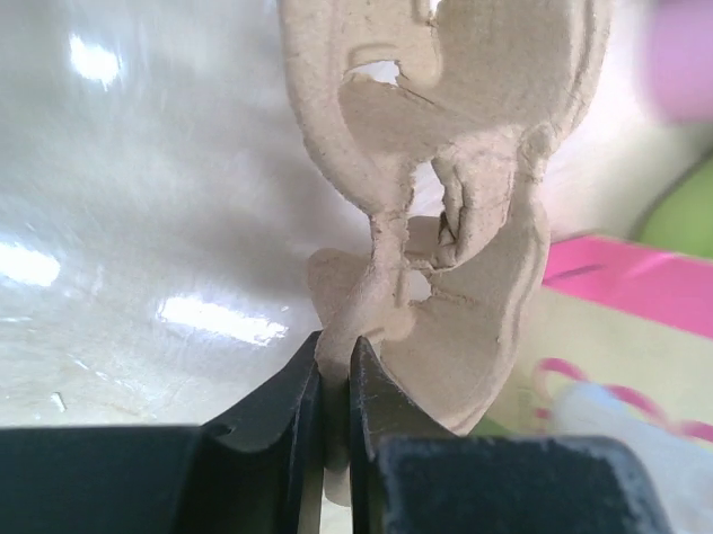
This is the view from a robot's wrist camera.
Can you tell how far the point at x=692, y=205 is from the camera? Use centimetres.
29.4cm
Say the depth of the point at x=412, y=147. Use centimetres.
10.6cm
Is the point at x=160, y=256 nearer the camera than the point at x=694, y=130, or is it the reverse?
The point at x=160, y=256
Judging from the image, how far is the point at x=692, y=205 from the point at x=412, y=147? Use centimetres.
28.7cm
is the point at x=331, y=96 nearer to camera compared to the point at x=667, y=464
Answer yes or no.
Yes
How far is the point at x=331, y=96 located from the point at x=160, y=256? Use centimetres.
14.3cm
